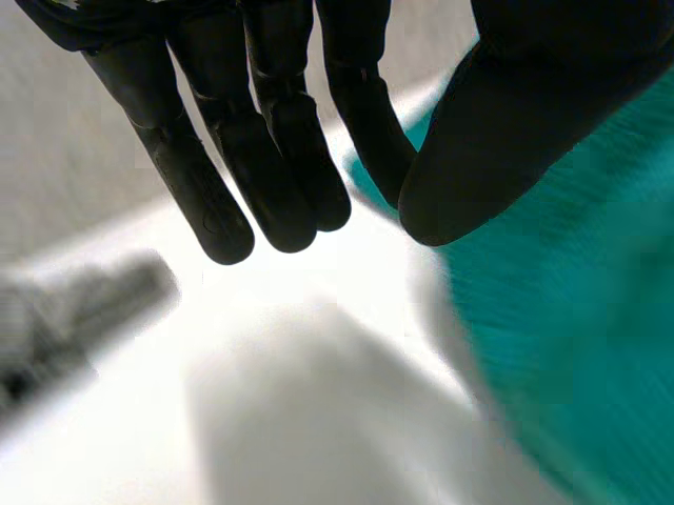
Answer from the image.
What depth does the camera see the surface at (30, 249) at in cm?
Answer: 58.2 centimeters
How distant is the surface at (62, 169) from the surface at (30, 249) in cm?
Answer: 12.4 centimeters
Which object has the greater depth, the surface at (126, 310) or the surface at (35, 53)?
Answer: The surface at (35, 53)
